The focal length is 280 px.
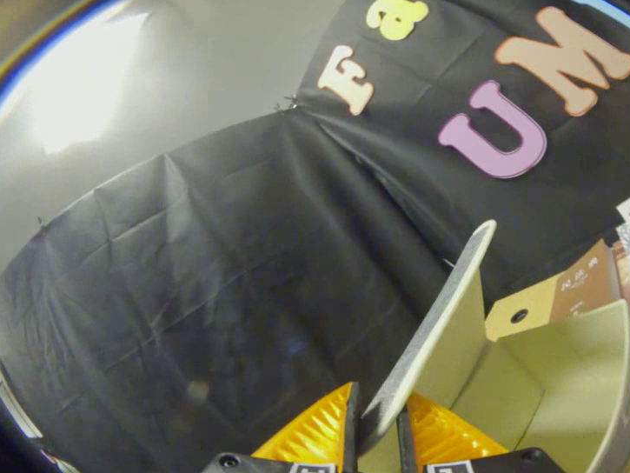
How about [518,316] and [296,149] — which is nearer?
[518,316]

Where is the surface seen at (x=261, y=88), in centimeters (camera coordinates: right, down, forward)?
(-39.2, -105.3, 152.8)

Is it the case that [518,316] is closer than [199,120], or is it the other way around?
[518,316]

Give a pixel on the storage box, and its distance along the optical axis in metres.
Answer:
(583,386), 0.205 metres

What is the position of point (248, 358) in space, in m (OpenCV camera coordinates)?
(-0.211, 0.387, 0.739)

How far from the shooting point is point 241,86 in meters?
1.490

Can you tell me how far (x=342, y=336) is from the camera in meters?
0.813

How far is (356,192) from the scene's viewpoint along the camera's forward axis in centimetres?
116.1

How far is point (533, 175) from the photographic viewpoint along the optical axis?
72.2cm

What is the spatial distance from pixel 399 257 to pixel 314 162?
2.026ft

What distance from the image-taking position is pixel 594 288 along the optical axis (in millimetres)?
323

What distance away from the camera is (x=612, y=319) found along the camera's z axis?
6.29 inches

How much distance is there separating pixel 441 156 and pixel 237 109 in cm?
124.6

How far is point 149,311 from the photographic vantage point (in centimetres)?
77.2

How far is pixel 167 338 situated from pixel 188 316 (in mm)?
108

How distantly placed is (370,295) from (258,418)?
0.576 metres

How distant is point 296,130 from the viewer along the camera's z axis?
1.374 m

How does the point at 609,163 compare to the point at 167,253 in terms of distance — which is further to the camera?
the point at 167,253
